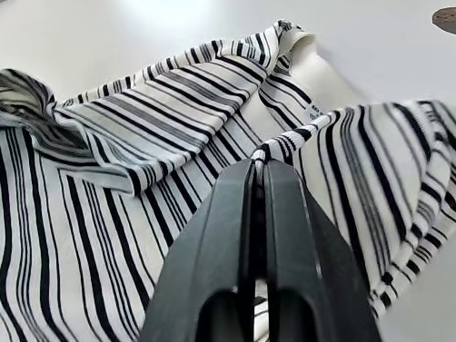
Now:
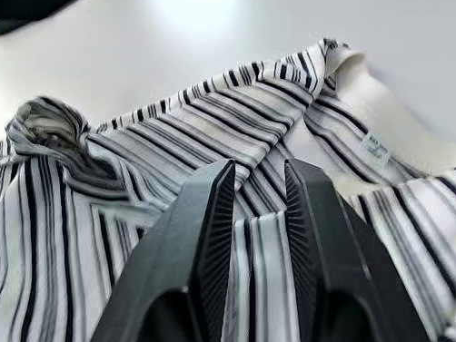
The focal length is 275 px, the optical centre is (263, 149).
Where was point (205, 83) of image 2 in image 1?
[168, 60]
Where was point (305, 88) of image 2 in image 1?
[259, 64]
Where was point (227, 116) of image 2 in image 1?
[188, 90]
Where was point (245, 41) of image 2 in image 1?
[210, 23]
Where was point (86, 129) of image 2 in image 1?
[52, 100]
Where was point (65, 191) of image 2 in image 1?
[35, 160]
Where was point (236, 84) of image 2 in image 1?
[197, 61]
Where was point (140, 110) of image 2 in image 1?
[105, 85]
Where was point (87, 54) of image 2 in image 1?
[53, 35]
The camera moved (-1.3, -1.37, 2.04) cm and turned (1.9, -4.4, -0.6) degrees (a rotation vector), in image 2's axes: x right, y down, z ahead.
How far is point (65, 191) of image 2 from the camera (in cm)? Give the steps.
Same point in image 1: (35, 160)
Lens distortion: small
With the camera's turn undone = (35, 160) rotated by (-1.9, 4.4, 0.6) degrees = (68, 166)
Parallax in y = 166 - 191 = -25 px
Pixels from centre = 166 - 149 = 17 px
Depth = (focal length × move down - pixels from centre × move ahead) / parallax = (275 × (-1.37) - 17 × 2.04) / (-25) = (-376.75 - 34.68) / (-25) = -411.43 / (-25) = 16.5 cm
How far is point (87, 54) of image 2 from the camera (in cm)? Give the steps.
Same point in image 1: (53, 35)
Lens distortion: small
With the camera's turn undone = (53, 35) rotated by (-1.9, 4.4, 0.6) degrees = (88, 49)
Parallax in y = 49 - 54 = -5 px, too small to triangulate
Estimated depth ≈ 28.8 cm
